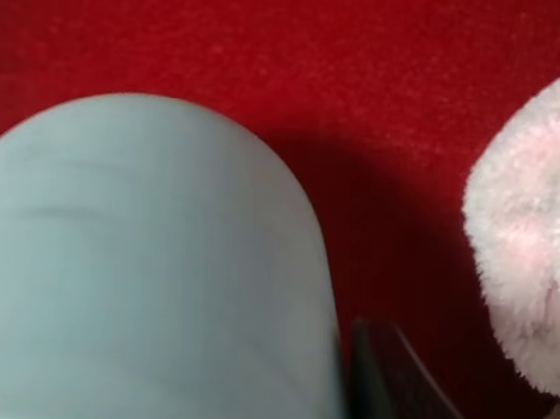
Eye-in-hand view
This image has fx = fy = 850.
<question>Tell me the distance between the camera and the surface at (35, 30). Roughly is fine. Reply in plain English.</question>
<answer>The depth is 205 mm.</answer>
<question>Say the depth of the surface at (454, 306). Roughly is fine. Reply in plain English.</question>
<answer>Roughly 227 mm.</answer>
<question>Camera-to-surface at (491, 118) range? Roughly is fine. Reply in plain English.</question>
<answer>The camera is 213 mm from the surface at (491, 118).</answer>
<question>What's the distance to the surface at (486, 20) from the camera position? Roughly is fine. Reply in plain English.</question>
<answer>Around 206 mm.</answer>
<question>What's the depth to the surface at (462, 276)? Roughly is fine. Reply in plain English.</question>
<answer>Close to 224 mm.</answer>
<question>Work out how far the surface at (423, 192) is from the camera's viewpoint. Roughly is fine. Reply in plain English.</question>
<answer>The camera is 218 mm from the surface at (423, 192).</answer>
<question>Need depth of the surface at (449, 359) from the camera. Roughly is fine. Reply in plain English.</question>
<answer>It's roughly 231 mm from the lens.</answer>
